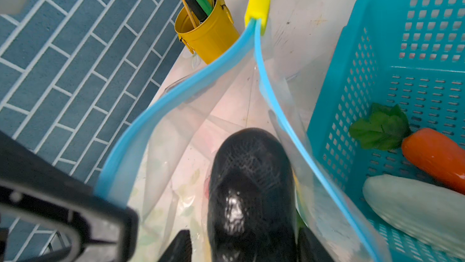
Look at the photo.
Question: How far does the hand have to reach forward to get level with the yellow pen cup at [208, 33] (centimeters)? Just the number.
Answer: 34.1

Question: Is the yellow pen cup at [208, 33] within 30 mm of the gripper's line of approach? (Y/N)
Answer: N.

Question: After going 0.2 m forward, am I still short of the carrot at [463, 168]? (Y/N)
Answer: N.

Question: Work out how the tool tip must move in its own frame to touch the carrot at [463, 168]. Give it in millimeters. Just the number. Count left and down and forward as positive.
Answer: (-214, 44, 97)

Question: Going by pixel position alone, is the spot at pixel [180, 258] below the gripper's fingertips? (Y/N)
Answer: Y.

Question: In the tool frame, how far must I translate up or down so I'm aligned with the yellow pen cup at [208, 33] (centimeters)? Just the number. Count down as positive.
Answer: -4.1

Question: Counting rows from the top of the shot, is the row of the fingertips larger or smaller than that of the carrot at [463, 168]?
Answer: Larger.

